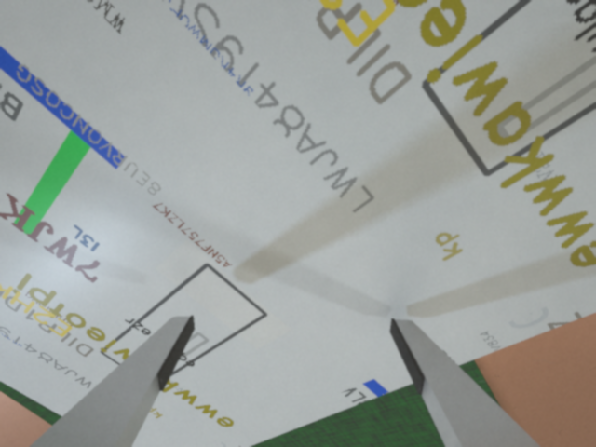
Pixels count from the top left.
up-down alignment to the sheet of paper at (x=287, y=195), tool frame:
Up by 47 mm
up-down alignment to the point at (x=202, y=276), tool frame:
Up by 13 mm
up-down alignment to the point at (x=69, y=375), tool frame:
Down by 59 mm
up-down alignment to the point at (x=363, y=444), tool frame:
Down by 90 mm
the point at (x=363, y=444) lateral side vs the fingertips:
Right
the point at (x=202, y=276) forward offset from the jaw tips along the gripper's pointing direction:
11 mm
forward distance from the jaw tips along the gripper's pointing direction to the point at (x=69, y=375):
37 mm
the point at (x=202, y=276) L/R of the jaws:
Left
